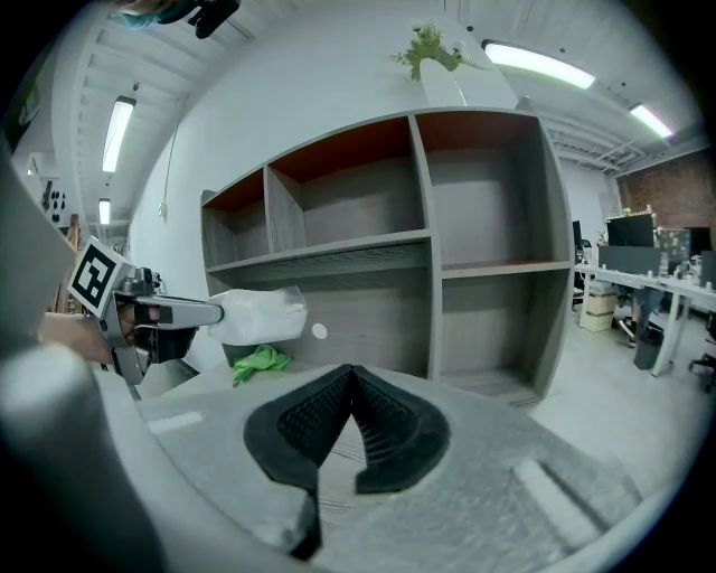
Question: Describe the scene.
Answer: A wide fisheye view shows a gripper with black textured fingers in front of a large, mostly empty grey shelving unit. On the left, another gripper holds something white near a bright green cloth. Office desks with monitors stand in the background on the right, and a plant sits on top of the shelves.

Question: Is the cloth @ (x=261, y=360) more in the foreground than the point @ (x=261, y=316)? Reply YES or NO.
Answer: NO.

Question: From where the camera is, is point (x=227, y=310) the more distant one compared to point (x=387, y=379)? Reply YES or NO.
Answer: YES.

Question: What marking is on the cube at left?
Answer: It has a black and white square marker pattern, like a fiducial tag.

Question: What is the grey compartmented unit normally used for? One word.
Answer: Storage

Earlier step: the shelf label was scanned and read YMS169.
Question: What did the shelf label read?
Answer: The shelf label read YMS169.

